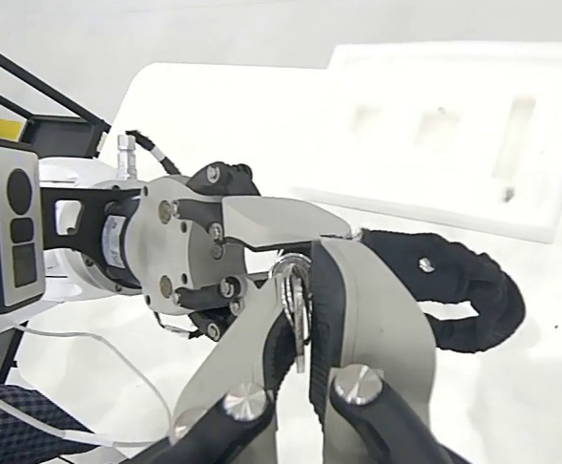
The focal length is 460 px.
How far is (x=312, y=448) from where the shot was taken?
1.604 feet

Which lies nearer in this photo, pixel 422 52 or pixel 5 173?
pixel 5 173

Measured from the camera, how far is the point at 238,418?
7.6 centimetres

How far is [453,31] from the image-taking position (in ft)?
4.366

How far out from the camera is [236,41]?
1811mm

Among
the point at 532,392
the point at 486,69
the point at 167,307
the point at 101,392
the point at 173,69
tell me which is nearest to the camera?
the point at 167,307

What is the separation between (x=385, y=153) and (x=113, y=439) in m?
0.533

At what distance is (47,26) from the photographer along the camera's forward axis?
2689mm

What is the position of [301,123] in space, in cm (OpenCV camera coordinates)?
(2.3, -15.0, 64.7)

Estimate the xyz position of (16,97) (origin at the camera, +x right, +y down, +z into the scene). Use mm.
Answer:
(-1320, -663, 2370)

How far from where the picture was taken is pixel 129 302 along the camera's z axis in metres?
0.703

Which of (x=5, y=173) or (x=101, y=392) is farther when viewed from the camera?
(x=101, y=392)

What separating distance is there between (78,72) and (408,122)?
2226 millimetres

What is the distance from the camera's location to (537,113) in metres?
0.458

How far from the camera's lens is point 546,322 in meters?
0.417

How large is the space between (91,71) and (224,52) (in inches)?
32.70

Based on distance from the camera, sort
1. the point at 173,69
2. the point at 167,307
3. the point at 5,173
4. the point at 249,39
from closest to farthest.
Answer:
the point at 5,173, the point at 167,307, the point at 173,69, the point at 249,39

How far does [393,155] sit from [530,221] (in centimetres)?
17.3

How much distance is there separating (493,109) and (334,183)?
0.194 meters

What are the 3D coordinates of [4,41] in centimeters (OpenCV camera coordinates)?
(-168.4, -115.0, 290.1)

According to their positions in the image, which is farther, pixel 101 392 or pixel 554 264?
pixel 101 392

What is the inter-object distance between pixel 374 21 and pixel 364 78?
1058mm

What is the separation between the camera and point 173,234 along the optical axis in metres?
0.237
